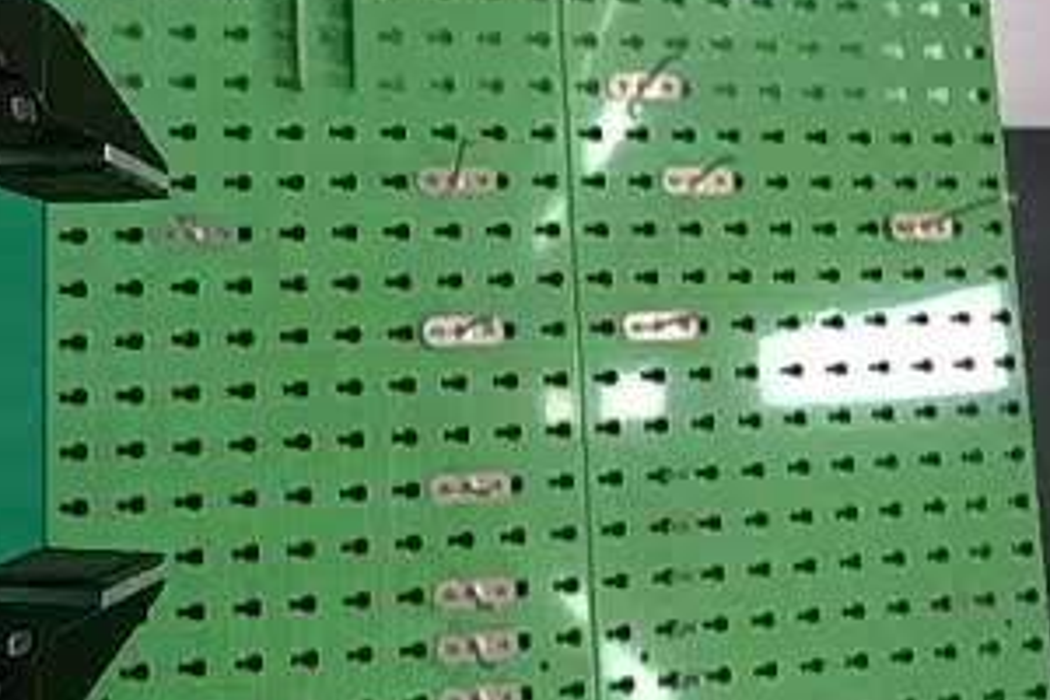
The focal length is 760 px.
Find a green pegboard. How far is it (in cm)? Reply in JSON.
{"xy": [761, 537], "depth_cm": 84.3}
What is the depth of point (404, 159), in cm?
82.6
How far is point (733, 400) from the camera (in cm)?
84.9
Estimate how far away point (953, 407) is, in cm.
88.4
